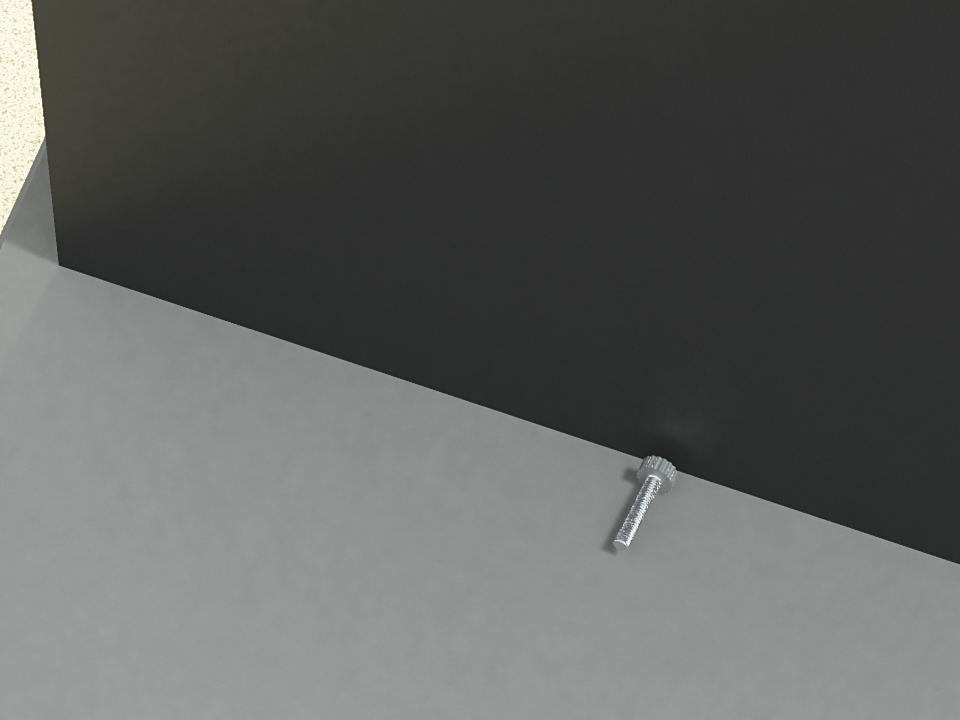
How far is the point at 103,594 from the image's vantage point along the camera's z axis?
0.720 meters

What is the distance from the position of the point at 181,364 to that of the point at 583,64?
126 millimetres

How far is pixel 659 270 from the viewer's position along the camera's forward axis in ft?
2.283

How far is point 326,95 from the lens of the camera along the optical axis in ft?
2.279

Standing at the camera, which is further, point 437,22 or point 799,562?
point 799,562

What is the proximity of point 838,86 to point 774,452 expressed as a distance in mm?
101

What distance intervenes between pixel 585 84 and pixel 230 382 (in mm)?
117

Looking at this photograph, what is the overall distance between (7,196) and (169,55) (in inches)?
34.89

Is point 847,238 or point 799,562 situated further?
point 799,562

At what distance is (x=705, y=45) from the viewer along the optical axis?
0.647 meters

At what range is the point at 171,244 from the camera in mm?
746

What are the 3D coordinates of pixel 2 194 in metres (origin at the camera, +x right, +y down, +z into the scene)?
(-0.189, -0.066, 1.580)

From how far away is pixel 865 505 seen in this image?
72.5 cm

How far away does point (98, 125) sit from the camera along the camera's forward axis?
0.727m

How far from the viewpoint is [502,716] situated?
705 mm

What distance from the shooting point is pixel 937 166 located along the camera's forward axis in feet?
2.125

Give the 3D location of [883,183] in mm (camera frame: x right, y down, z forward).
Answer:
(66, -29, 656)

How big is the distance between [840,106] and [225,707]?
157 mm

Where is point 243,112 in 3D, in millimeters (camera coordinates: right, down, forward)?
(-42, -44, 707)

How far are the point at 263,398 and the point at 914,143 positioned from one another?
156 mm

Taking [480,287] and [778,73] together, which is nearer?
[778,73]
